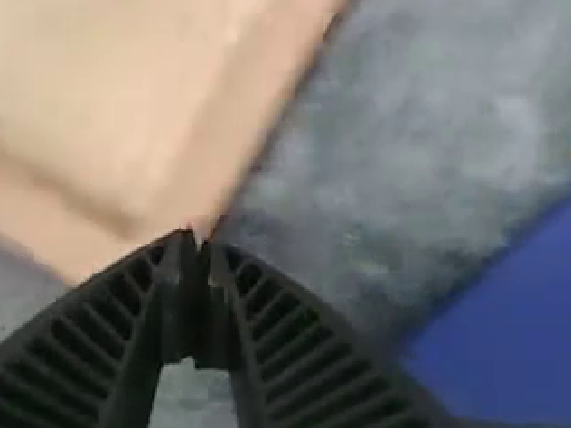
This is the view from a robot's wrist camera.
Between the surface at (261, 313) and the dark blue triangle seen at (553, 311), what's the distance?
(a) 0.120 meters (b) 0.057 meters (c) 0.082 meters (d) 0.175 meters
(b) 0.057 meters

How far from the camera would you say the surface at (416, 201) is?
(a) 0.143 meters (b) 0.284 meters (c) 0.072 meters
(a) 0.143 meters

For this image, is the camera closer to the surface at (539, 143) or not, when compared with the surface at (261, 313)?
(a) Yes (b) No
(b) No

How far is the surface at (393, 333) located from the surface at (302, 183)?
(a) 0.007 meters (b) 0.030 meters (c) 0.014 meters
(b) 0.030 meters

Give the depth of the dark blue triangle seen at (553, 311) relative to the camera.
(a) 1.311 meters (b) 0.623 meters (c) 0.296 meters (d) 0.141 meters
(d) 0.141 meters

